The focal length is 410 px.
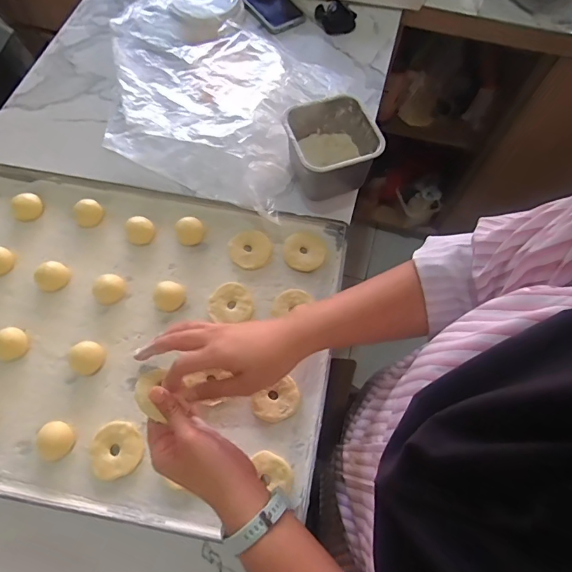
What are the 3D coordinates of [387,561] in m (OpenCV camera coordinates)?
(0.055, 0.149, 0.221)

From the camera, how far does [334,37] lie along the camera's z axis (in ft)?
2.449

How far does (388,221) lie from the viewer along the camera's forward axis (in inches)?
54.93

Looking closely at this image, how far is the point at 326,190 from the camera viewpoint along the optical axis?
2.000 feet

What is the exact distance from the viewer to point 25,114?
0.668 meters

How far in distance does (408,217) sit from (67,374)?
113.4 cm

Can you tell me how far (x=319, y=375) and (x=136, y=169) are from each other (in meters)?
0.411

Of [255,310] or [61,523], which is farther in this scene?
[255,310]

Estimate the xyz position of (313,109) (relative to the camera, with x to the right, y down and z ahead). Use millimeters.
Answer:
(38, -245, 566)

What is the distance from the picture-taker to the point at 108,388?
495 mm

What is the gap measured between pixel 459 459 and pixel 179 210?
0.489 metres

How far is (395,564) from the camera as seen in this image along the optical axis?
216mm

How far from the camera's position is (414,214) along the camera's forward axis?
52.45 inches

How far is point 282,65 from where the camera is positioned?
67.1 centimetres

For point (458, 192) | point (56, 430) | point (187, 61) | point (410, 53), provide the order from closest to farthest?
point (56, 430) → point (187, 61) → point (410, 53) → point (458, 192)

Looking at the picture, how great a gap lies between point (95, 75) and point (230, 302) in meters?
0.490

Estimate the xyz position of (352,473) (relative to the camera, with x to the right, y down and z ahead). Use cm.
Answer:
(6.4, 18.2, 39.5)

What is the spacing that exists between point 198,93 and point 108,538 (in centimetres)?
61.1

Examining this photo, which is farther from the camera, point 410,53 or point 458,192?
point 458,192

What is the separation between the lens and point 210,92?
640mm

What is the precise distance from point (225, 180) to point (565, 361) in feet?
1.690

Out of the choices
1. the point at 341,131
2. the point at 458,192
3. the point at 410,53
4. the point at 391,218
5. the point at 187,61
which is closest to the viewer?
the point at 341,131

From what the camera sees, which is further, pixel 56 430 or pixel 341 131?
pixel 341 131
